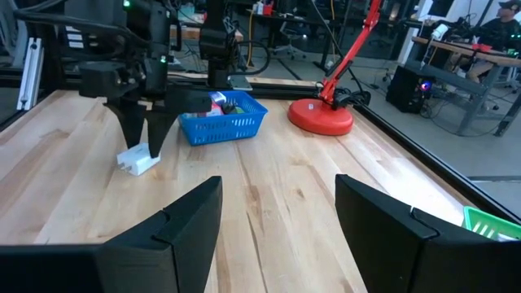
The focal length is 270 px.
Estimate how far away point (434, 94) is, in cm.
317.0
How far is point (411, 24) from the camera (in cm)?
345.5
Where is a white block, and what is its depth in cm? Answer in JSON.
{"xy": [136, 162], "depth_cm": 36.3}
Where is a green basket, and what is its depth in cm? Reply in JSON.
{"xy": [482, 223], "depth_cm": 30.0}
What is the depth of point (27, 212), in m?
0.293
